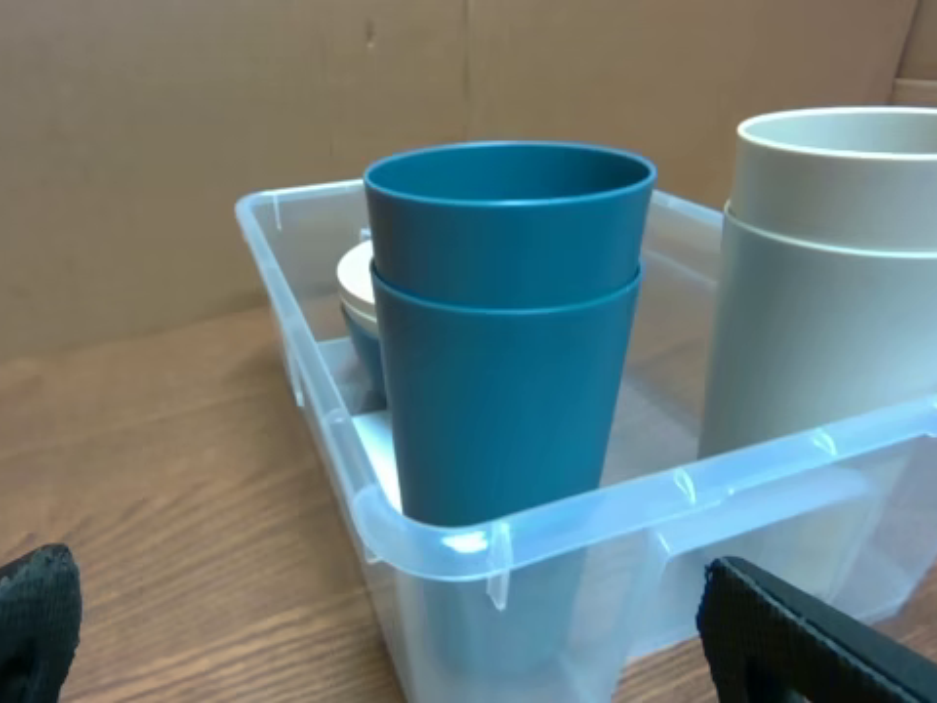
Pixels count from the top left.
<question>Gripper-frame vertical error to the blue cup seen at x=506, y=217?
A) down 0.033 metres
B) up 0.033 metres</question>
<answer>B)</answer>
<question>Is the container seen at x=881, y=475 less than 0.38 metres from the gripper's fingertips?
A) No
B) Yes</question>
<answer>B)</answer>
<question>What forward distance along the tool axis separates the fingertips from the blue cup seen at x=506, y=217?
A) 0.204 metres
B) 0.058 metres
C) 0.134 metres
D) 0.089 metres</question>
<answer>D)</answer>
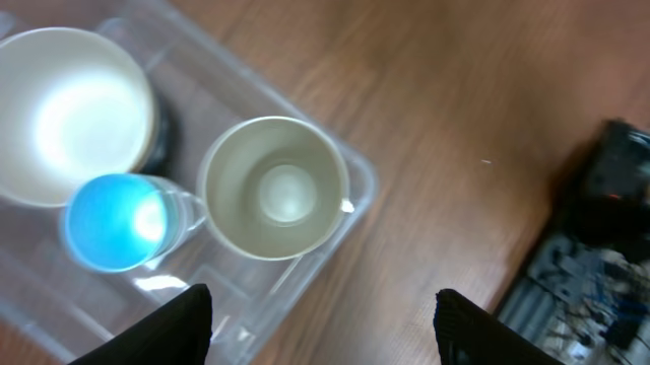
<question>Gripper-frame vertical error to the container seen at x=71, y=305?
A) down 0.224 metres
B) up 0.224 metres</question>
<answer>A)</answer>
<question>Is the white bowl seen at x=77, y=101 less than 0.5 metres from the gripper's fingertips?
A) No
B) Yes</question>
<answer>B)</answer>
<question>What forward distance along the tool axis separates the fingertips from the container seen at x=71, y=305?
A) 0.026 metres
B) 0.208 metres
C) 0.105 metres
D) 0.053 metres</question>
<answer>B)</answer>
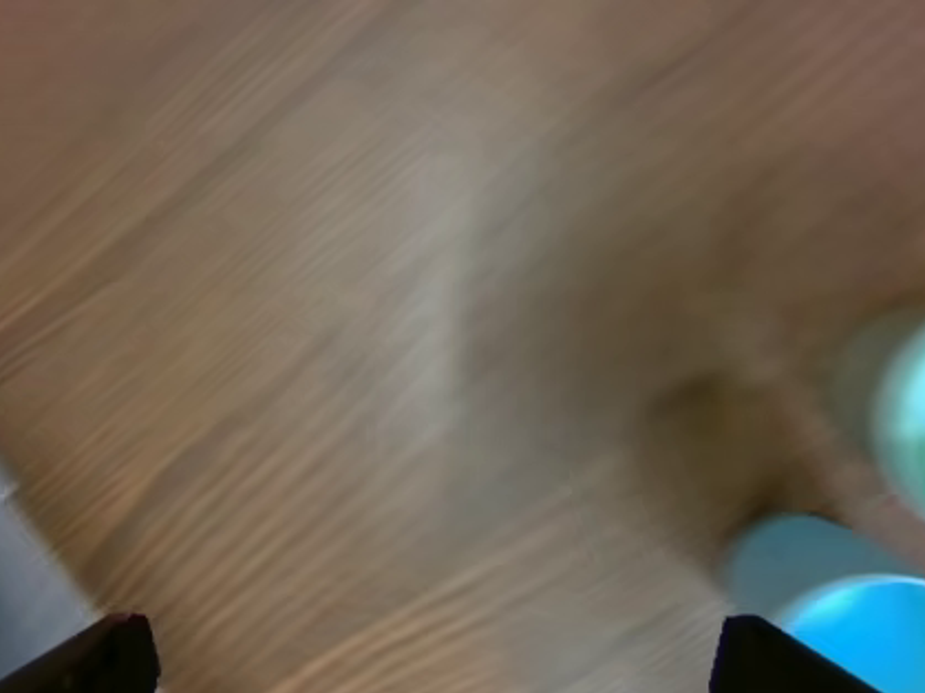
<question>Is the blue cup seen at x=917, y=638 less than 0.1 metres from the gripper's fingertips?
A) No
B) Yes</question>
<answer>A)</answer>
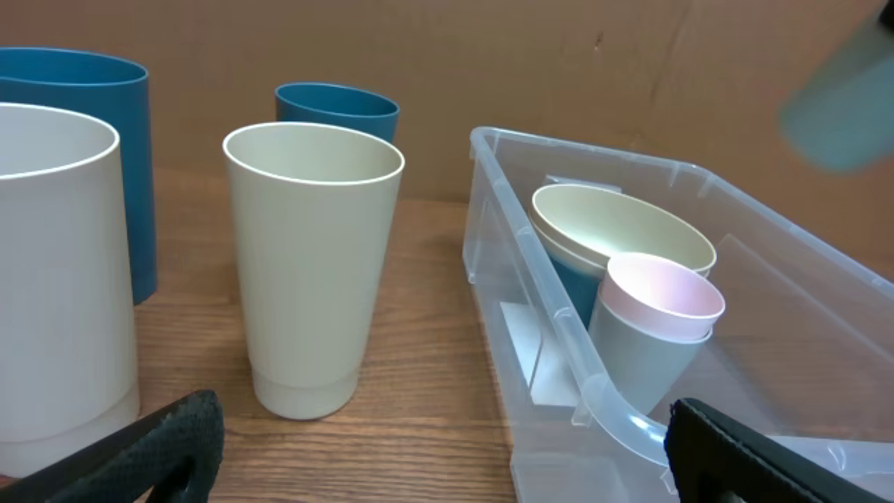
<question>Is the container seen at x=792, y=368 less than 0.2 metres from the gripper's fingertips?
A) No
B) Yes</question>
<answer>A)</answer>
